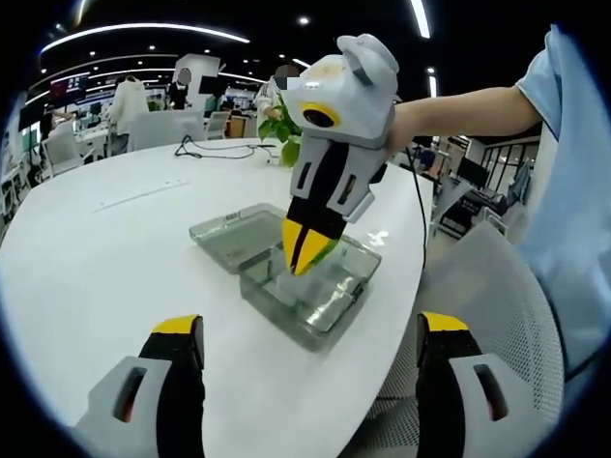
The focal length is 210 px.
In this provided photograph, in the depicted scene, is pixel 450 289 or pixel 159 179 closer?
pixel 450 289

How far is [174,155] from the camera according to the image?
69.3 centimetres

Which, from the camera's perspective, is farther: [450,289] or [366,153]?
[450,289]

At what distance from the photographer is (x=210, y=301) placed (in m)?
0.209

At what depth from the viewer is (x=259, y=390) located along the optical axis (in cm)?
13.7

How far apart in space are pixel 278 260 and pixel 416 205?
2.250 ft

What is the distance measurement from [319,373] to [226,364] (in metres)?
0.090

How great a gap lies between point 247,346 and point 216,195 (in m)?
0.365

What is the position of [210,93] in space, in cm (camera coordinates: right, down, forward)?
(-174.5, -247.0, 281.6)

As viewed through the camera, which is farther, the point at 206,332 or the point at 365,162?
the point at 206,332

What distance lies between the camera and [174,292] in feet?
0.667

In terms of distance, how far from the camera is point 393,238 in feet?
1.449

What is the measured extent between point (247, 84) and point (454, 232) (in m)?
6.000

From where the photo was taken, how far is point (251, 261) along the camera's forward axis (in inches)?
9.02

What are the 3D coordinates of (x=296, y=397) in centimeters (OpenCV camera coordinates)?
(-0.9, 15.3, 13.8)

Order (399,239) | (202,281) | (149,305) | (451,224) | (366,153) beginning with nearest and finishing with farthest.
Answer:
(366,153), (149,305), (202,281), (399,239), (451,224)

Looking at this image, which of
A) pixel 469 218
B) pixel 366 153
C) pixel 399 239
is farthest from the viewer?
pixel 469 218

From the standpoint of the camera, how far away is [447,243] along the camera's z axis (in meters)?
2.234

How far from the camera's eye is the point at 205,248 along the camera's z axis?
24.5 centimetres

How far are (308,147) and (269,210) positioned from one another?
21.0cm

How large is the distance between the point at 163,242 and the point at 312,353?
0.271 metres

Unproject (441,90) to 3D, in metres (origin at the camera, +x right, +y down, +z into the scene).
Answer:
(3.063, -3.149, 3.037)

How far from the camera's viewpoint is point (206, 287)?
0.740ft
